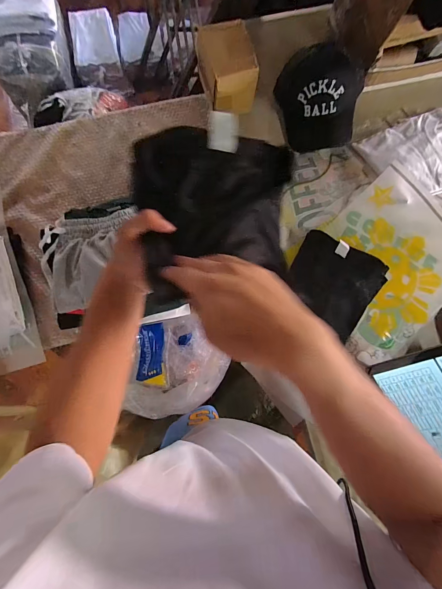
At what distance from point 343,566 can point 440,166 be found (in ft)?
2.84

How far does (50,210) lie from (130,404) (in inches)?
24.78

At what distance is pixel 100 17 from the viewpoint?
1441 mm

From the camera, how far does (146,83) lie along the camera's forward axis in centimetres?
164.6

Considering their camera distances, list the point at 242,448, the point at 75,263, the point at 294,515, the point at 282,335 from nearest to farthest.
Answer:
1. the point at 282,335
2. the point at 294,515
3. the point at 242,448
4. the point at 75,263

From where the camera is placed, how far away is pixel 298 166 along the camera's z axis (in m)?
0.75

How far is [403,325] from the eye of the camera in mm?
685

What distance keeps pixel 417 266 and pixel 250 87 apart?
1.879 feet

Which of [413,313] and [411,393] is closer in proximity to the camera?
[411,393]

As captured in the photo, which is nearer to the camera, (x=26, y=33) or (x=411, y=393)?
(x=411, y=393)

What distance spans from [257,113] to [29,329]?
2.695ft

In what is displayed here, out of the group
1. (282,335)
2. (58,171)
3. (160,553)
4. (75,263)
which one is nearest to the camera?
(282,335)

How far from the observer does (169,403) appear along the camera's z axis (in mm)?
944

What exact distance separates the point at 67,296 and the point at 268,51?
0.83 metres

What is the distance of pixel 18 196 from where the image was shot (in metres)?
0.84

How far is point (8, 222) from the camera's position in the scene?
819 millimetres

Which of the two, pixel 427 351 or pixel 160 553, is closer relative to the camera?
pixel 160 553

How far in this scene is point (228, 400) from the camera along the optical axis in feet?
4.03

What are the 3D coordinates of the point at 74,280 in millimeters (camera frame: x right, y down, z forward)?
(-273, -27, 541)

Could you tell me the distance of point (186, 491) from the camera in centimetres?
34.4

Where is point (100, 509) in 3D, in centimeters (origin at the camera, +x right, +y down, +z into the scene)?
(-10.4, 18.6, 25.1)

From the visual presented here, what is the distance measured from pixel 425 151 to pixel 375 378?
1.931 feet

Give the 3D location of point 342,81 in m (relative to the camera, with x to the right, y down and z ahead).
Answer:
(0.277, -0.485, 0.663)
